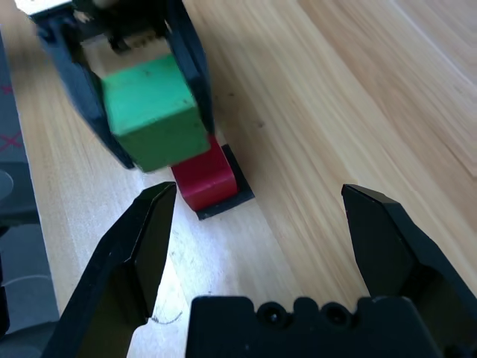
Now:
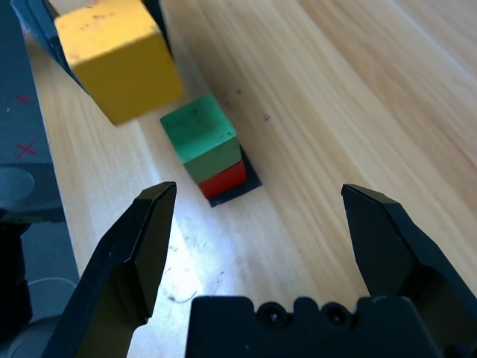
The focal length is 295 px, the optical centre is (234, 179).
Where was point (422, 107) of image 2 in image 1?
[424, 118]
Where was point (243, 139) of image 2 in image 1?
[235, 147]
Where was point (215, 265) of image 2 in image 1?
[203, 283]
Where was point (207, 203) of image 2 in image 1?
[195, 216]
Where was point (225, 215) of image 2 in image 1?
[214, 229]
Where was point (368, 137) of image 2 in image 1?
[367, 148]
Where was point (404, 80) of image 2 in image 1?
[405, 89]
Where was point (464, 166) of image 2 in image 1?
[467, 182]
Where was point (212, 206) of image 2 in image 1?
[200, 219]
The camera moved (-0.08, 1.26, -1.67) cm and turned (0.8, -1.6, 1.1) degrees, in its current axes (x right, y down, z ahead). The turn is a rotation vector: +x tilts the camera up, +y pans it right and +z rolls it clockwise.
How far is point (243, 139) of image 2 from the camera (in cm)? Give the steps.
Same point in image 1: (235, 147)
Lens distortion: small
Corrected for the turn = (235, 147) rotated by (-0.8, 1.6, -1.1) degrees = (243, 151)
Shift in y = 151 - 139 = 12 px
Pixels from centre = 151 - 179 = -28 px
Depth = (focal length * move down - pixels from centre * move ahead) / shift = (295 * 1.26 - (-28) * (-1.67)) / 12 = (371.7 - 46.76) / 12 = 324.94 / 12 = 27.1 cm
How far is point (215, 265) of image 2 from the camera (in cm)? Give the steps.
Same point in image 1: (203, 283)
Lens distortion: small
Corrected for the turn = (203, 283) rotated by (-0.8, 1.6, -1.1) degrees = (213, 288)
Shift in y = 288 - 265 = 23 px
Pixels from centre = 288 - 179 = 109 px
Depth = (focal length * move down - pixels from centre * move ahead) / shift = (295 * 1.26 - 109 * (-1.67)) / 23 = (371.7 - (-182.03)) / 23 = 553.73 / 23 = 24.1 cm
